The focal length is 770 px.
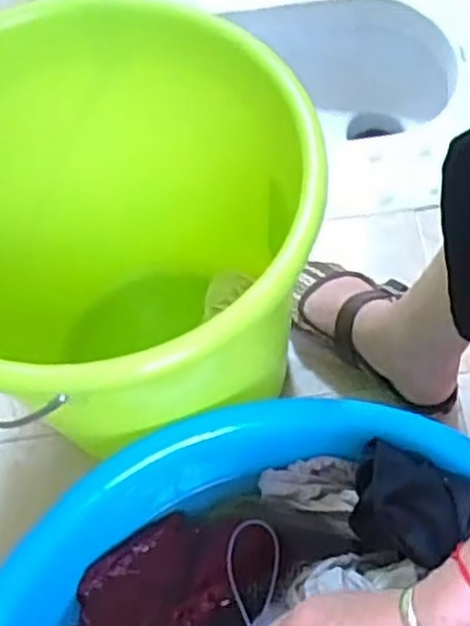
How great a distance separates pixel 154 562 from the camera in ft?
2.086

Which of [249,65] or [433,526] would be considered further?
[249,65]

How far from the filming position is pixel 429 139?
3.011 feet

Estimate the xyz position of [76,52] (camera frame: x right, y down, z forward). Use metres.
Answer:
(-0.106, -0.176, 0.599)

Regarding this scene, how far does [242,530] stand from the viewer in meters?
0.596

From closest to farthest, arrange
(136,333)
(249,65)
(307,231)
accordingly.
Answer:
(307,231)
(249,65)
(136,333)

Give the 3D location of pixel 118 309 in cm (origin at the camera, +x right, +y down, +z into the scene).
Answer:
(-10.7, 0.1, 76.9)

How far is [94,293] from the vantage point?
0.752 meters

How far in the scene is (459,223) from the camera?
53.2 cm

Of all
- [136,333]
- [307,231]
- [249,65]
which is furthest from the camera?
[136,333]

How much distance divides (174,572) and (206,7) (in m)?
0.741

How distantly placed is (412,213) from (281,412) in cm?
37.6

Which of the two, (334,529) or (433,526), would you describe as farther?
(334,529)

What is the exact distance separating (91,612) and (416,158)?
0.608 meters

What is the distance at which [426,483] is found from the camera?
54.6 cm

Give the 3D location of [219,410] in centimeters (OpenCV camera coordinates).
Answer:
(-1.1, 7.7, 60.0)

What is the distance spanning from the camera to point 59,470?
2.627 feet

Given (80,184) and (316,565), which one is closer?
(316,565)

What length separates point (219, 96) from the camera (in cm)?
62.0

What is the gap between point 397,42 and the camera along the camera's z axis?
104.4 centimetres

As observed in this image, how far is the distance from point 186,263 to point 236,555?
0.970ft

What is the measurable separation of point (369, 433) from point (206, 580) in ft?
0.606

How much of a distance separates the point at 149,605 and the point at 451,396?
13.48 inches
